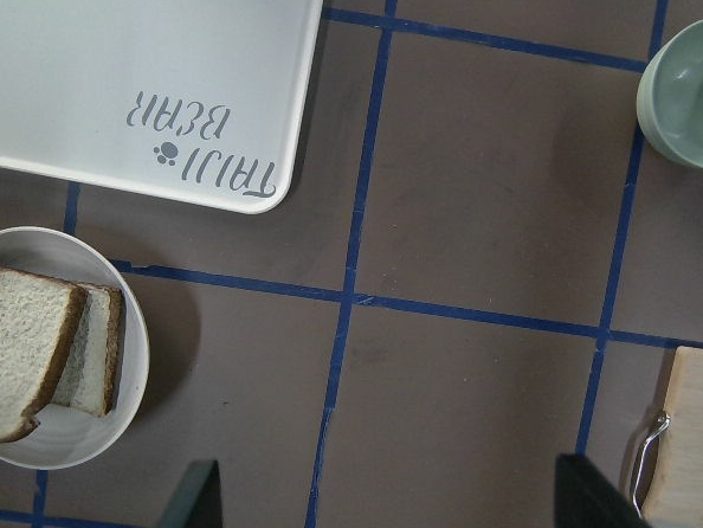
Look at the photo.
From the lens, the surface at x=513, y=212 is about 19.2 in away.
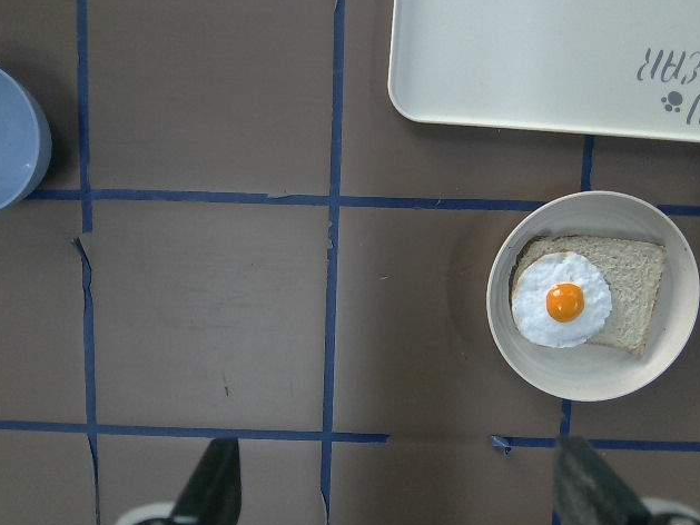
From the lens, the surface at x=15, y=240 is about 20.1 in away.
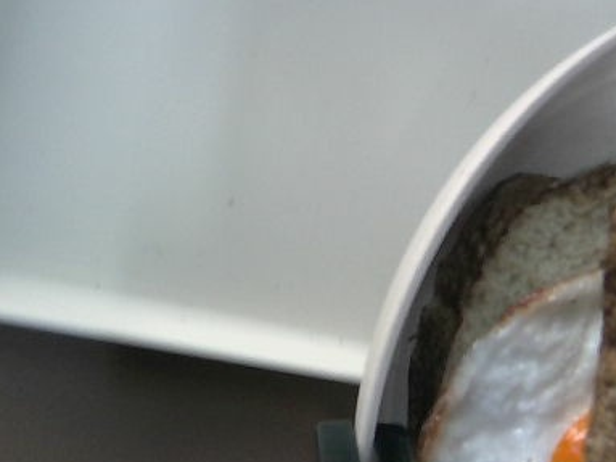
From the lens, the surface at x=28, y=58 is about 7.7 in away.
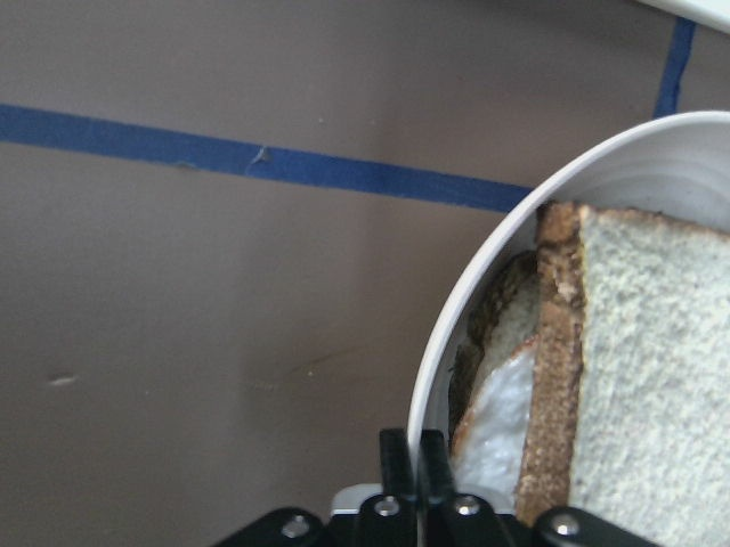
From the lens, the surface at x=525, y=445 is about 6.2 in away.
